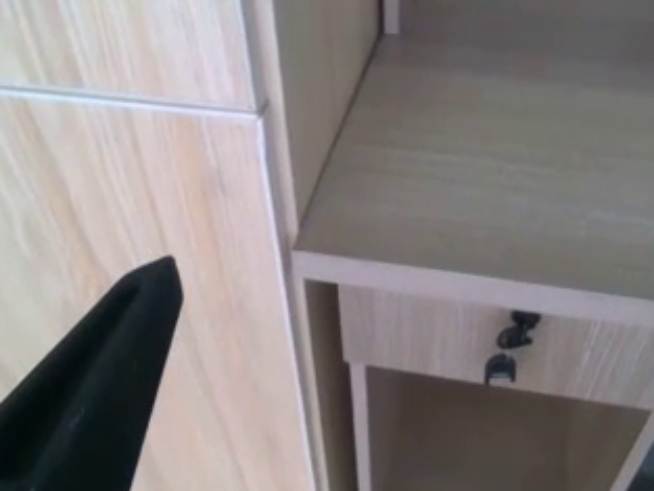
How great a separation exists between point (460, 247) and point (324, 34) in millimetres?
184

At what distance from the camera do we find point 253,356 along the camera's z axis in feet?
1.959

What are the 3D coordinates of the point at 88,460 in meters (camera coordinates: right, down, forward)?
(-0.032, 0.030, 0.094)

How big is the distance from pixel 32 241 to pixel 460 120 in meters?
0.365

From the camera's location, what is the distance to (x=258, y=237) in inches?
19.71

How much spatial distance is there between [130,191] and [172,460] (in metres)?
0.384

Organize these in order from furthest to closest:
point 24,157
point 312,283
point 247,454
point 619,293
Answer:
point 247,454 > point 312,283 > point 24,157 > point 619,293

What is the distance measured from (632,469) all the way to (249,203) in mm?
451

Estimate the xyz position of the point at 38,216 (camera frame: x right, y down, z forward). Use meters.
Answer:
(-0.214, -0.019, 0.539)

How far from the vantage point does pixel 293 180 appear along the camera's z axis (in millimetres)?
490

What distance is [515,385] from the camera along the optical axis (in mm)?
558

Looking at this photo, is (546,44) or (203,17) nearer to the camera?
(203,17)

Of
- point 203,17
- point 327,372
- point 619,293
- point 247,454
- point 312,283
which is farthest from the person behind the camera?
point 247,454

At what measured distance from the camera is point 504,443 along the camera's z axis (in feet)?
3.182

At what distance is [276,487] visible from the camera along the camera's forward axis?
0.758 metres

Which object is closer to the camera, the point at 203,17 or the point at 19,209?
the point at 203,17

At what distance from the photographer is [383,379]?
0.743 meters

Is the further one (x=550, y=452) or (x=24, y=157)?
(x=550, y=452)

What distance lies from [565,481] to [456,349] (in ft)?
1.669

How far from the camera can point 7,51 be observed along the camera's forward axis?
44.7 cm

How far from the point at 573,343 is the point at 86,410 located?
1.558 feet

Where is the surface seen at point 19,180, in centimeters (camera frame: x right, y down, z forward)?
(-21.8, -4.3, 51.8)

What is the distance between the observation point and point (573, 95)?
620 mm
